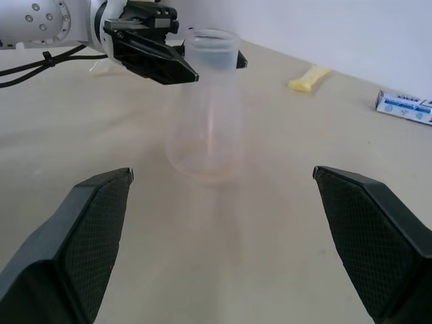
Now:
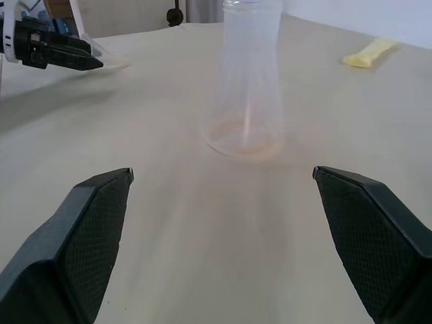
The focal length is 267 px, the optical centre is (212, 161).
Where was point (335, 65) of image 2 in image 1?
[281, 88]
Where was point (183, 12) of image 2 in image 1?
hidden
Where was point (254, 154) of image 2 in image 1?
[216, 174]
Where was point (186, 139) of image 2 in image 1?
[150, 161]
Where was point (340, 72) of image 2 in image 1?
[286, 95]
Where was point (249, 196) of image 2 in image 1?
[215, 215]
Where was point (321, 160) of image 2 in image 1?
[275, 179]
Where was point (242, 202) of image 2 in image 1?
[209, 222]
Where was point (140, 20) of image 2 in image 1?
hidden
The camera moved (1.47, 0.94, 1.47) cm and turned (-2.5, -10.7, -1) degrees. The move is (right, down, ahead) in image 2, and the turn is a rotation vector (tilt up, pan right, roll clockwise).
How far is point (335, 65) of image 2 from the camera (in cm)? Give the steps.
In image 1: (281, 88)
Lens distortion: small
Corrected for the turn = (281, 88) rotated by (2.5, 10.7, 1) degrees = (341, 71)
Disparity in x = 341 - 335 = 6 px, too small to triangulate
Depth by eye ~ 48.1 cm
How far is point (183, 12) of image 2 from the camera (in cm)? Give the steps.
In image 1: hidden, so can't triangulate
Depth by eye ~ 91.8 cm
